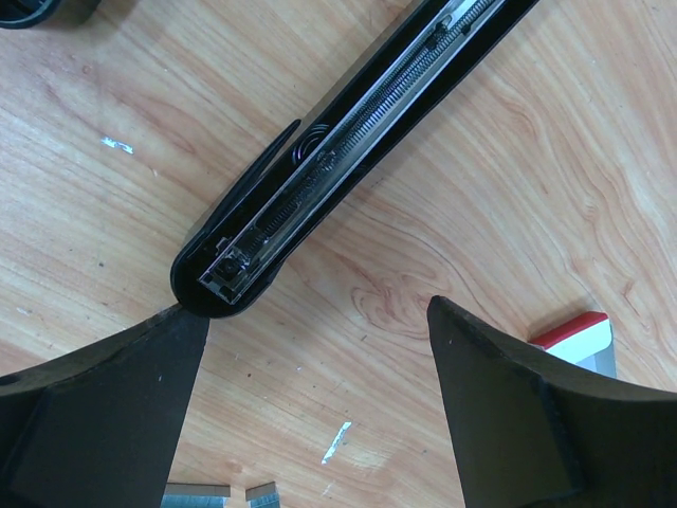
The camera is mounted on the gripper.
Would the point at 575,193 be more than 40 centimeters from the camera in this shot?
Nope.

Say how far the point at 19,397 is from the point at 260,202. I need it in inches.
3.0 inches.

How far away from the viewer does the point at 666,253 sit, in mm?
207 millimeters.

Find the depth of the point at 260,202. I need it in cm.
12.2 centimeters.

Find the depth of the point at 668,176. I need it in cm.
18.9 centimeters.

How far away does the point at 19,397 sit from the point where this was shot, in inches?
2.4 inches.

